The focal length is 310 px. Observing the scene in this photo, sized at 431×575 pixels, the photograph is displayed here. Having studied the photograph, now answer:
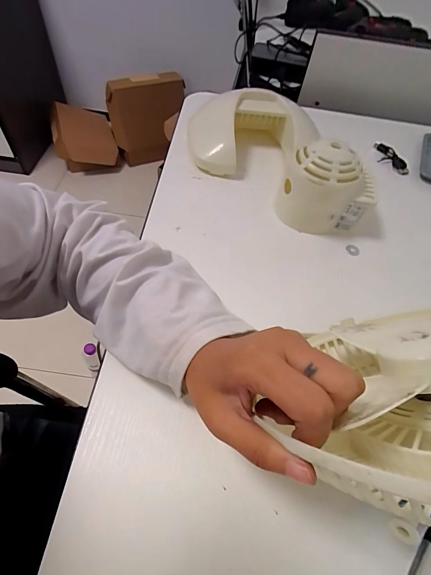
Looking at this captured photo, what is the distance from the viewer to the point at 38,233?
0.25 metres

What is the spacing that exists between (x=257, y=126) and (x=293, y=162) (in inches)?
6.26

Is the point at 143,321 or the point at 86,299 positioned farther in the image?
the point at 86,299

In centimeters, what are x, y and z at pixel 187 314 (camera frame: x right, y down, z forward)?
(-2.3, 2.3, 22.8)

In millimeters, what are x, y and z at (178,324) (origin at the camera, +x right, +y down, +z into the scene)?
(-28, 29, 219)

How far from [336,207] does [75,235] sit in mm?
275

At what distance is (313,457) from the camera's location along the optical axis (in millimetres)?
124

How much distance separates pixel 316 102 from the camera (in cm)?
62.1

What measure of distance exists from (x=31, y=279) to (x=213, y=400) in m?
0.21

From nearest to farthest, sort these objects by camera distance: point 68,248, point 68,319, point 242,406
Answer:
1. point 242,406
2. point 68,248
3. point 68,319

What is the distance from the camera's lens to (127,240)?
277 mm

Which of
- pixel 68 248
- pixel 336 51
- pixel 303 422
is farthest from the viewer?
pixel 336 51

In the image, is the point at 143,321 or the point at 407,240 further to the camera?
the point at 407,240

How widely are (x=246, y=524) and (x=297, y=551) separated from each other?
37 millimetres

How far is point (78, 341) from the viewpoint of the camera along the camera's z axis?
81.4 centimetres

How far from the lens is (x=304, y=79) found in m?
0.59

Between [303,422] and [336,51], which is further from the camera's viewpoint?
[336,51]

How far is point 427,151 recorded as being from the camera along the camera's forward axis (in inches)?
20.64

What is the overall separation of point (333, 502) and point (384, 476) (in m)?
0.13

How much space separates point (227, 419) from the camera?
0.16m

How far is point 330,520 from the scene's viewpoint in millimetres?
195

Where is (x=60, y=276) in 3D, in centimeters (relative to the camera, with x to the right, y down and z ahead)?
(-14.7, -0.7, 28.2)

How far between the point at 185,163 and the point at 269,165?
0.368 ft
